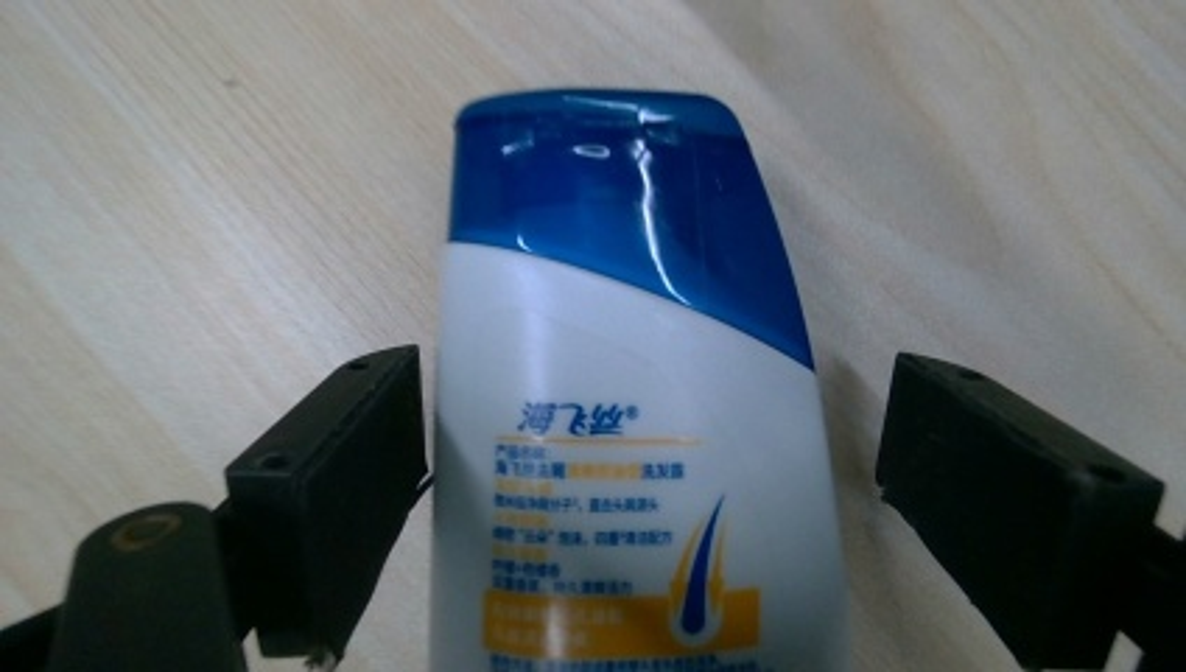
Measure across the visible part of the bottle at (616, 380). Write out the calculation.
True size ~ 5.1 cm
Opposite edges: (440, 380), (815, 380)
Size in pixels = 815 - 440 = 375 px
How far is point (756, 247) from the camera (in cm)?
8.2
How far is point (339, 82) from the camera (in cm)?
11.6
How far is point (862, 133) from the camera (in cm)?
11.2
